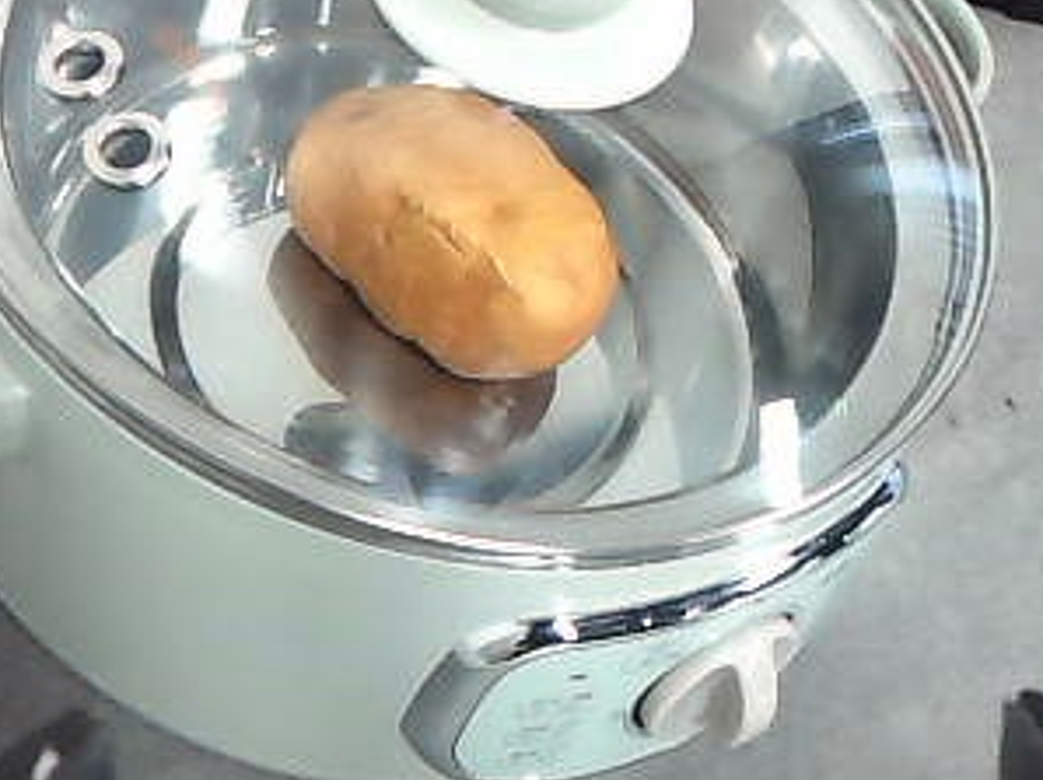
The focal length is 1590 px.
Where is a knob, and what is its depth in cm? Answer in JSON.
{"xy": [719, 694], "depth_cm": 33.8}
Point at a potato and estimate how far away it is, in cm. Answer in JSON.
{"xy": [432, 197], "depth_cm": 38.3}
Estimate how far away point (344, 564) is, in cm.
28.8
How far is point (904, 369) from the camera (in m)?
0.35
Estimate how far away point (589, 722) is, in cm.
33.9
